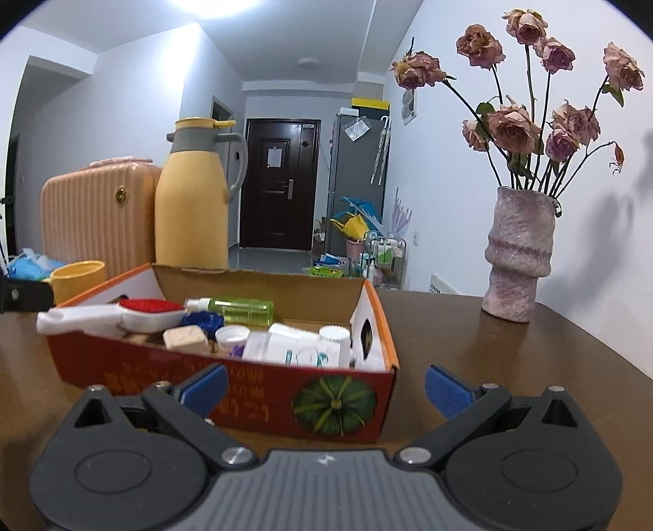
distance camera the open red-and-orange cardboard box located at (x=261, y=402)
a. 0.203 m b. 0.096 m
a. 0.203 m
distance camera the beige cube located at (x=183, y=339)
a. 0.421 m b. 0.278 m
b. 0.278 m
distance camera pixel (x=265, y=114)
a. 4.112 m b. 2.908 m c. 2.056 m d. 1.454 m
a. 4.112 m
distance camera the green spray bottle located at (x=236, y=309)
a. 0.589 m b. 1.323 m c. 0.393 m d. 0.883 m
c. 0.393 m
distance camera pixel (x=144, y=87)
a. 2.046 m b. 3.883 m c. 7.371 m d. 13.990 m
a. 2.046 m
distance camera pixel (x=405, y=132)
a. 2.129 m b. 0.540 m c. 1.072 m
a. 2.129 m
